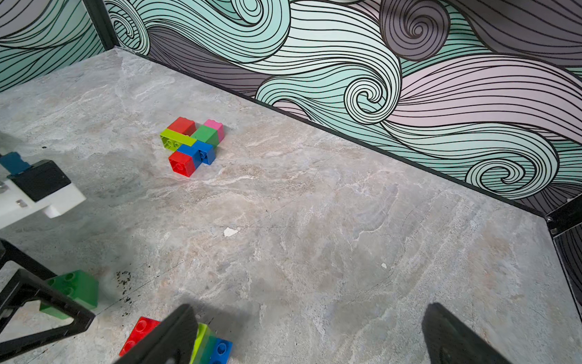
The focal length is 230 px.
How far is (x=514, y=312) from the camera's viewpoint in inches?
13.34

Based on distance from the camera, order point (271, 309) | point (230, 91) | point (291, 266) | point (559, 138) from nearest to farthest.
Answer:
point (271, 309) → point (291, 266) → point (559, 138) → point (230, 91)

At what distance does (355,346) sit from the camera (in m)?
0.293

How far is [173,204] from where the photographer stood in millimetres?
393

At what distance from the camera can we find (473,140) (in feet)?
1.571

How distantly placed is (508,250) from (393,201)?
0.223 metres

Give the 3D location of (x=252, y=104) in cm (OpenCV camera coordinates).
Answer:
(-9.4, -18.1, 59.0)

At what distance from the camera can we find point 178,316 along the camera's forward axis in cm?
8.9

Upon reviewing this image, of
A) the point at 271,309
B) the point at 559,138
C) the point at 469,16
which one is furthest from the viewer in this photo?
the point at 559,138

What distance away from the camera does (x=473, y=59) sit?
1.323 ft

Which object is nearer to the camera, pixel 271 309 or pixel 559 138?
pixel 271 309

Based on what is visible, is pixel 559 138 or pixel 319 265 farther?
pixel 559 138

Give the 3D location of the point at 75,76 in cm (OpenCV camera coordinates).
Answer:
(-49.8, -22.6, 57.1)

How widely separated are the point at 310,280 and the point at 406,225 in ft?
0.688

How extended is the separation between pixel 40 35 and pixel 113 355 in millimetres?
707

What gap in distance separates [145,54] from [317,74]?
51.8 cm

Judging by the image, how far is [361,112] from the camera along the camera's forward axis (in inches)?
21.39

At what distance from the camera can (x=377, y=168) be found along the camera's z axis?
0.503 meters

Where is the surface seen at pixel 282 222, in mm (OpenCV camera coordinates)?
(-12, 64, 393)

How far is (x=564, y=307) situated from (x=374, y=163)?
385mm

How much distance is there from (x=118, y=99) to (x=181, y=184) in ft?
0.936

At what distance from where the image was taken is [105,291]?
12.00 inches

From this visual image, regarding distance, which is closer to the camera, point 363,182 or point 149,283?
point 149,283
